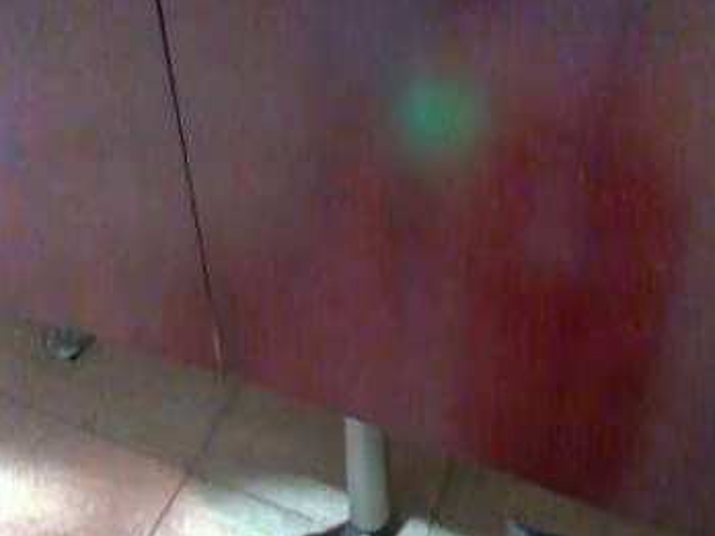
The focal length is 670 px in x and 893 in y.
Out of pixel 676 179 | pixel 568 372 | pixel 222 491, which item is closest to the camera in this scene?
pixel 676 179

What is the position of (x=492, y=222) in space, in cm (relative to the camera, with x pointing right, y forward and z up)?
(9.5, 46.8, 2.3)

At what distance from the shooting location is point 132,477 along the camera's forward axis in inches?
33.68

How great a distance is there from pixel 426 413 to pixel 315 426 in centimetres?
35.1

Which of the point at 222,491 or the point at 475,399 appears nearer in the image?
the point at 475,399

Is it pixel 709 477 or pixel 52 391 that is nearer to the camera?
pixel 709 477

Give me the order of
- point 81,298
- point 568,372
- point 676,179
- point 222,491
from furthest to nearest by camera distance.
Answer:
1. point 222,491
2. point 81,298
3. point 568,372
4. point 676,179

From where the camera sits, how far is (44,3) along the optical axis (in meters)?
0.54

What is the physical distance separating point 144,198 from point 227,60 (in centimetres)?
14.5

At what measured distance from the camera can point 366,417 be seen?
59.7cm

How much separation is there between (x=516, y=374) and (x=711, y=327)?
14.2cm

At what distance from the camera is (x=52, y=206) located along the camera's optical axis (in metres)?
0.64

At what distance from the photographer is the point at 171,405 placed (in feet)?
3.05

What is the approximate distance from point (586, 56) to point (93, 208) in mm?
437

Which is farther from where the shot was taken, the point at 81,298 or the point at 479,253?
the point at 81,298

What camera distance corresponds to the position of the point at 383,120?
0.47 metres

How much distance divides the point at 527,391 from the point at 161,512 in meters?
0.51

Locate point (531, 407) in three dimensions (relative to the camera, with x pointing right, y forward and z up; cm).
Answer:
(13.8, 52.0, -8.4)

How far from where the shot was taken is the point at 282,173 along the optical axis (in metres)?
0.52

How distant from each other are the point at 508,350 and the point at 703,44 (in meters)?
0.21

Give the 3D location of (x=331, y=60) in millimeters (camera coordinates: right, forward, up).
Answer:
(-17, 463, 104)

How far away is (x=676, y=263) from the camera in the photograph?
0.43 meters

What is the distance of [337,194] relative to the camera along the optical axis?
50.9cm
